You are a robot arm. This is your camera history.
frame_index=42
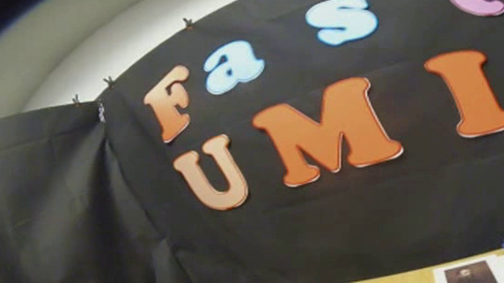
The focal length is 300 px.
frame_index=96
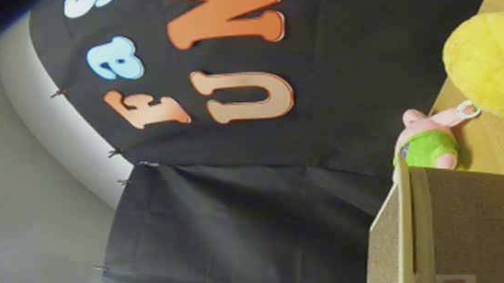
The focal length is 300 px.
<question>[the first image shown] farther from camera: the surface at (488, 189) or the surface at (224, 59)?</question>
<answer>the surface at (224, 59)</answer>
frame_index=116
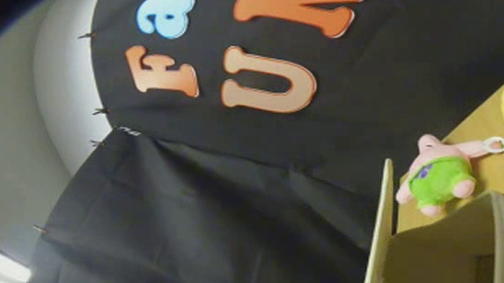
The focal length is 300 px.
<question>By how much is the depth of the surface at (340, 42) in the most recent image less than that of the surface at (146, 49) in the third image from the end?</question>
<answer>46.5 cm</answer>
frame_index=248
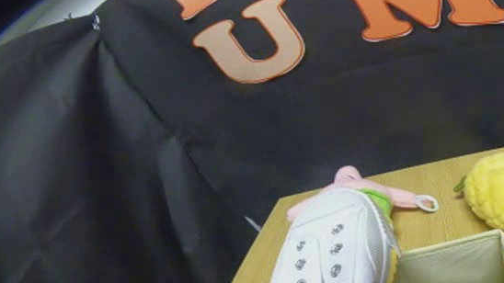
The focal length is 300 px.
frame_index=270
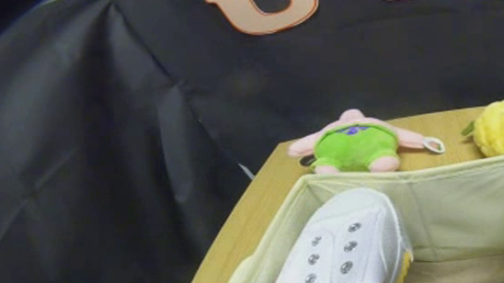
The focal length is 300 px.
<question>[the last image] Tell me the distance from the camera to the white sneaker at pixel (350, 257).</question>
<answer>13.2 cm</answer>
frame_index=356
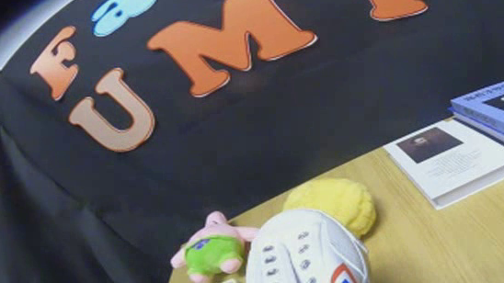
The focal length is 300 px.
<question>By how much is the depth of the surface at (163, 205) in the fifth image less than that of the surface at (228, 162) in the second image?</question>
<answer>35.7 cm</answer>
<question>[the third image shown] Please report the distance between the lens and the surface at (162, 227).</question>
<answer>102.3 cm</answer>
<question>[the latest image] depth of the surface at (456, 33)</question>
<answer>62.5 cm</answer>
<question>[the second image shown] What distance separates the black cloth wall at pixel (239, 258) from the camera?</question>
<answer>104.4 cm</answer>
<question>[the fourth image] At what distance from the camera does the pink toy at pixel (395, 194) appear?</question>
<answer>46.8 cm</answer>
